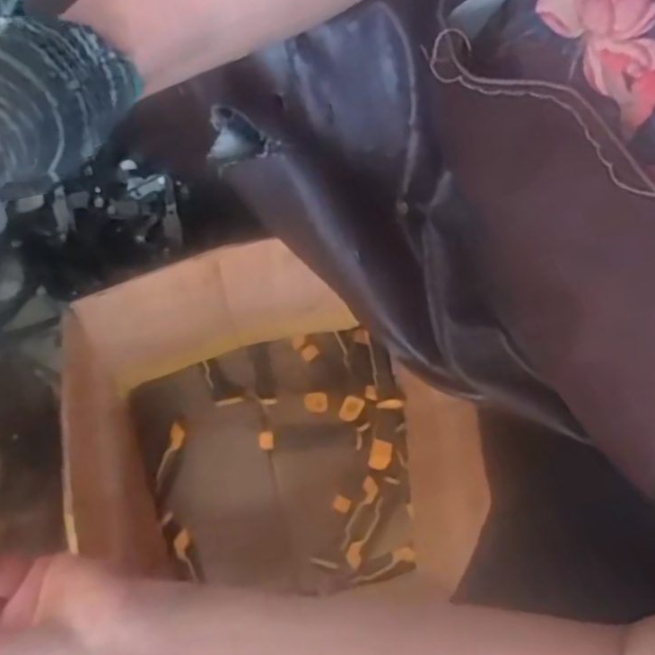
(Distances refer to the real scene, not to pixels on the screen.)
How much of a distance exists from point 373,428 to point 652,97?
488 millimetres

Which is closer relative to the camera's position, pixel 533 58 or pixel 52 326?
pixel 533 58

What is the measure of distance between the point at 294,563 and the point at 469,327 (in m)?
0.358

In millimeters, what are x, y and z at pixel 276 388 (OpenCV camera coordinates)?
(-56, 62, 696)

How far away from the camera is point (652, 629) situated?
0.291 meters

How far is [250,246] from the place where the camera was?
526 mm

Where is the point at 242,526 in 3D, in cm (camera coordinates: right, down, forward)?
(-8.8, 19.8, 67.5)

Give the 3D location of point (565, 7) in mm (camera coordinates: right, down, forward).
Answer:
(80, -110, 233)

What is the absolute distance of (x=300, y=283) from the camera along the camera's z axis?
1.934 feet

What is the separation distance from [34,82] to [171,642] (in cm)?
22.5

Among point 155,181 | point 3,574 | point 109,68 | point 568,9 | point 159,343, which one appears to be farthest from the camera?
point 155,181

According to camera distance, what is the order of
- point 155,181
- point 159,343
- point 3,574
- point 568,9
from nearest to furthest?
1. point 568,9
2. point 3,574
3. point 159,343
4. point 155,181

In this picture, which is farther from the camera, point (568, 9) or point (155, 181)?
point (155, 181)

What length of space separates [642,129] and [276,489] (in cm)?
52.5

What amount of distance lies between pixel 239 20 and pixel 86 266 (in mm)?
423

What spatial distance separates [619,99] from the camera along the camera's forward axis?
23.8cm

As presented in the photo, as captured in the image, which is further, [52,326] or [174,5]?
[52,326]

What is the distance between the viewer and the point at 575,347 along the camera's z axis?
29.0 centimetres

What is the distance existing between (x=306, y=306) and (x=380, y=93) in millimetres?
249

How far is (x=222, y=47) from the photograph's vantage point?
31.9 cm

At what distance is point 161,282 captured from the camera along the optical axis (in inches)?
20.34

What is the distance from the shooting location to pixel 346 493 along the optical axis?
2.242 feet

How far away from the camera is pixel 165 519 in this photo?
2.160 ft
